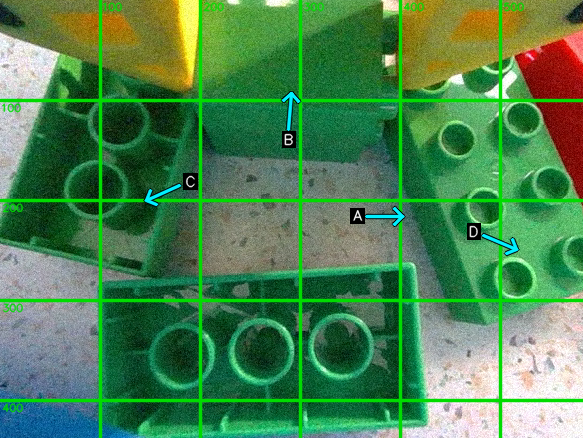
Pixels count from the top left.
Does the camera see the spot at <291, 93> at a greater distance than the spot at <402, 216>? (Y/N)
N.
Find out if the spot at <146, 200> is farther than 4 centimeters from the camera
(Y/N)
Y.
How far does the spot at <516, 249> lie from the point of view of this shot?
8.9 centimeters.
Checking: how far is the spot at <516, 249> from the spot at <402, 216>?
3.0 centimeters.
